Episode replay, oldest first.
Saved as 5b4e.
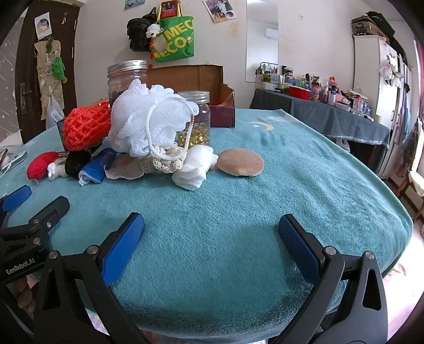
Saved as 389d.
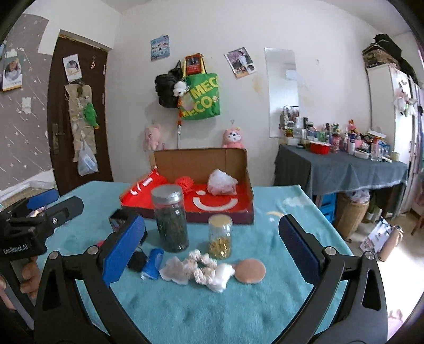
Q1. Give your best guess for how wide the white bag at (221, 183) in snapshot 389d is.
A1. The white bag at (221, 183) in snapshot 389d: about 9.6 centimeters.

